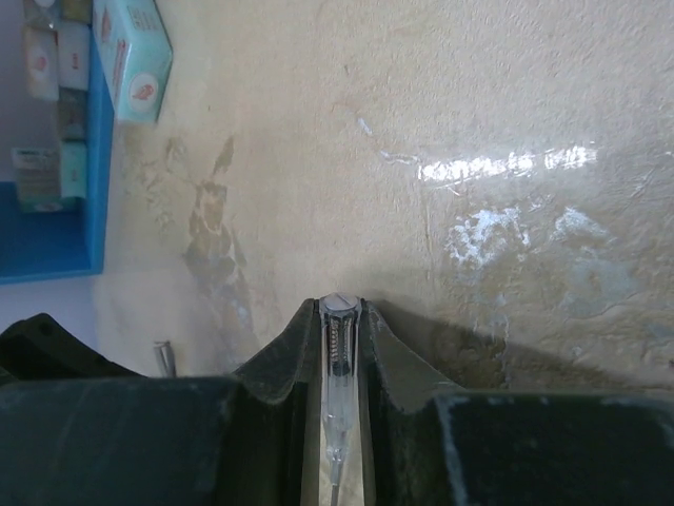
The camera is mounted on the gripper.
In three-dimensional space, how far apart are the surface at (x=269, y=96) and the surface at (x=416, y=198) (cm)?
Best guess: 10.2 centimeters.
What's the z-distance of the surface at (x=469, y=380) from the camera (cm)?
Approximately 12.1 centimeters.
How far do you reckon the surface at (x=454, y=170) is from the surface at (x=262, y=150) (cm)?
11.3 centimeters
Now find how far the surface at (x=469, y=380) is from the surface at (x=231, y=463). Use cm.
Looks like 9.5 centimeters.
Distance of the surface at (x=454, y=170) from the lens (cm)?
Looks like 11.8 centimeters.
